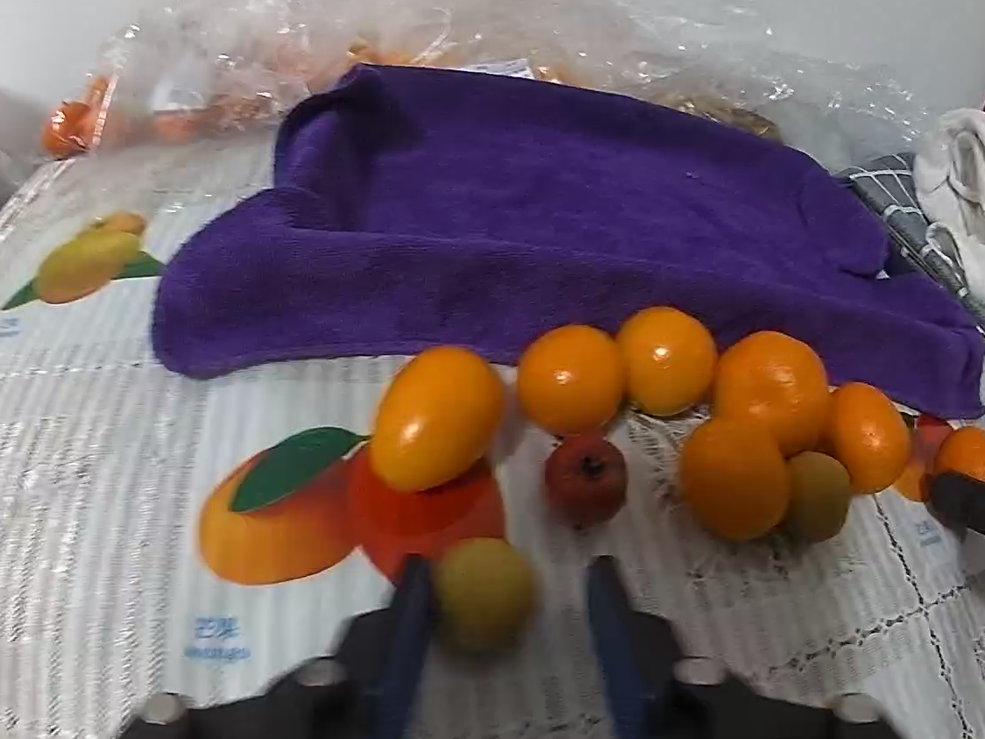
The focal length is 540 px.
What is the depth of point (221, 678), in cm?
10.2
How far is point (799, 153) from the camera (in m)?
0.317
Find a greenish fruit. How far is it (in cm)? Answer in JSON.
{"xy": [484, 594], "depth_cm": 11.0}
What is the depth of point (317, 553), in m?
0.126
